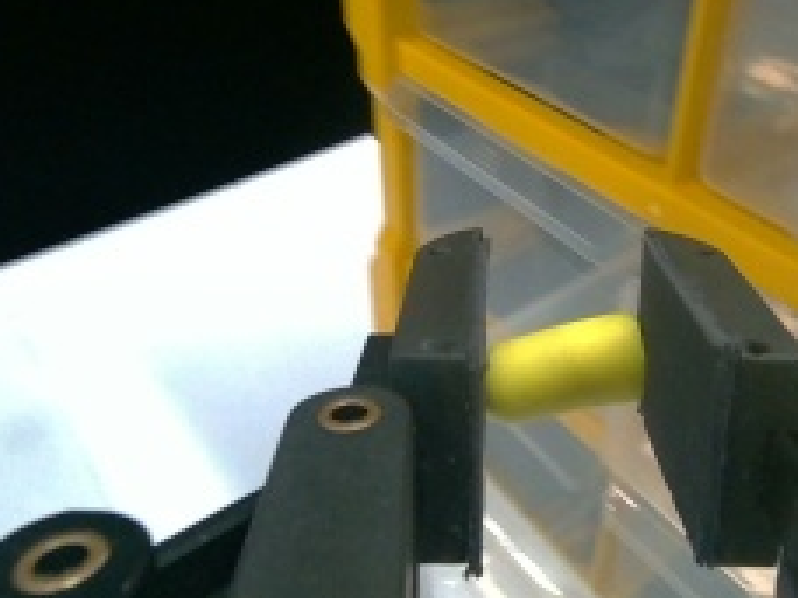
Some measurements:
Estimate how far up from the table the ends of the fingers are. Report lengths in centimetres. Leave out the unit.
24.1
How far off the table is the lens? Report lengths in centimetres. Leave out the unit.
31.6
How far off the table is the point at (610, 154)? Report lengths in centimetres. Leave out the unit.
21.7
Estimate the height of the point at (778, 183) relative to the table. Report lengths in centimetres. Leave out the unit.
22.8
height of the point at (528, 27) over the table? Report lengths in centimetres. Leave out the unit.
23.6
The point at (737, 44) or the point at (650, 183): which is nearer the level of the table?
point at (650, 183)
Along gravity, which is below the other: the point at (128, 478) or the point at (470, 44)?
point at (128, 478)
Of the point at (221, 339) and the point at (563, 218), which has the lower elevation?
point at (221, 339)
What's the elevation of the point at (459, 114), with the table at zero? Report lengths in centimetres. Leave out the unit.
20.3
